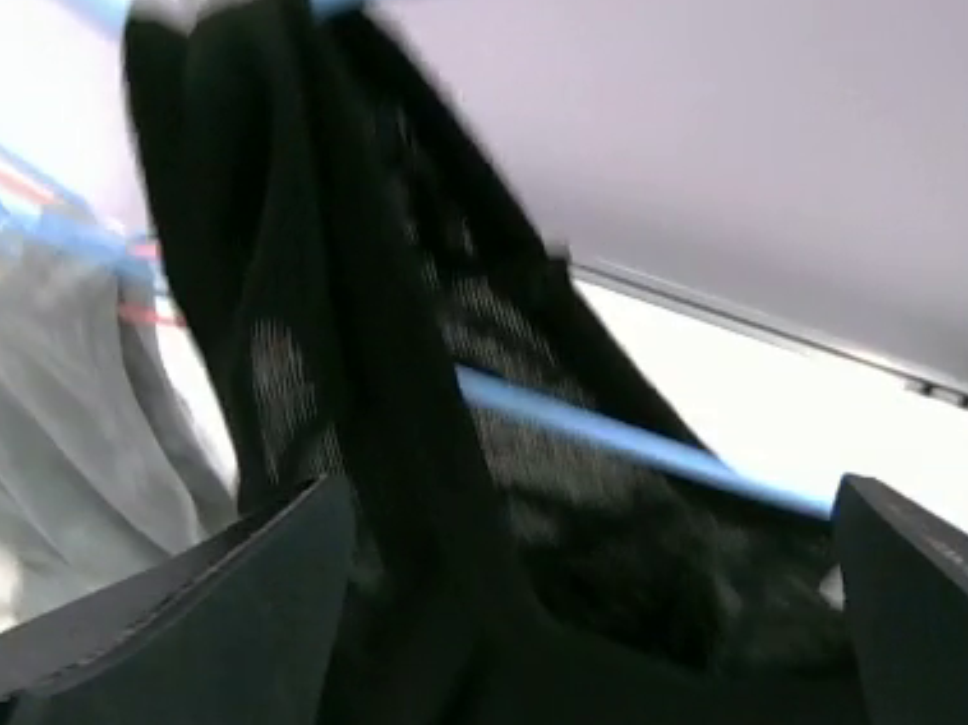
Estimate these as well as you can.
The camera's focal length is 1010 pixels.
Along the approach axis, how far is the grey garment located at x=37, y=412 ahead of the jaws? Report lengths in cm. That'd be 22 centimetres.
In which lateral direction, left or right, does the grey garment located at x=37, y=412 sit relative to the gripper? Should be left.
